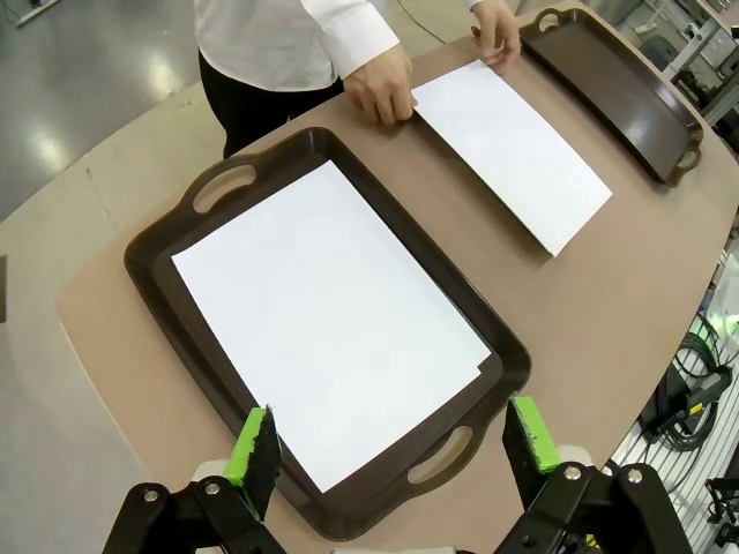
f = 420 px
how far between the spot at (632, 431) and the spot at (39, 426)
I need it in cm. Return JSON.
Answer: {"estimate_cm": 162.7}
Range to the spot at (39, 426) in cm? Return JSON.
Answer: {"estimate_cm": 101.5}
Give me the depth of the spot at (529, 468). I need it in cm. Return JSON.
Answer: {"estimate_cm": 10.7}
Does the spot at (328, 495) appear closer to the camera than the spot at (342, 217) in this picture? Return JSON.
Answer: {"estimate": true}
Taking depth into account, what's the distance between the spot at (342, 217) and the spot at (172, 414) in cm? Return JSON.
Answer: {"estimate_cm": 28.8}
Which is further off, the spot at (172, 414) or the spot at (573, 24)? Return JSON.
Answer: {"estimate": "spot at (573, 24)"}
